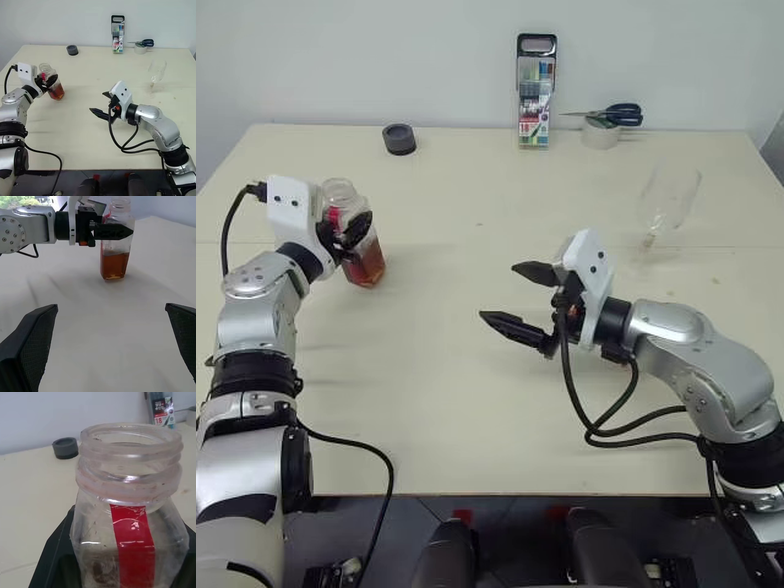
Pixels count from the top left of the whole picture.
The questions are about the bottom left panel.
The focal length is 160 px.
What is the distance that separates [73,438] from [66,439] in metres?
0.02

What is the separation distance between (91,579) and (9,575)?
0.619 feet

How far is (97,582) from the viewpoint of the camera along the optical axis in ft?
0.21

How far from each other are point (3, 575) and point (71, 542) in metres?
0.20

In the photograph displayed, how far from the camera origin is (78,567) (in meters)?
0.06

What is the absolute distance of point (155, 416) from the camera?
47.5 cm

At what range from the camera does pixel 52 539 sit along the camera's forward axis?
6.8 centimetres

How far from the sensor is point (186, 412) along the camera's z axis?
55.9 centimetres

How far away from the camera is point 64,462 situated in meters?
0.43

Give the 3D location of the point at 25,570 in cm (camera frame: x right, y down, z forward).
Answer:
(-9.2, 10.1, 20.5)

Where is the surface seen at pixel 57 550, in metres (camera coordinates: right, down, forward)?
(-0.015, 0.023, 0.061)

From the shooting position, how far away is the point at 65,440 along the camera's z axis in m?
0.47

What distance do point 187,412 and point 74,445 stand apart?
0.41m

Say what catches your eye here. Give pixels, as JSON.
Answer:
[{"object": "red label strip", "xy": [132, 542]}]

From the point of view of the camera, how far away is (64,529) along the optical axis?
0.07 meters
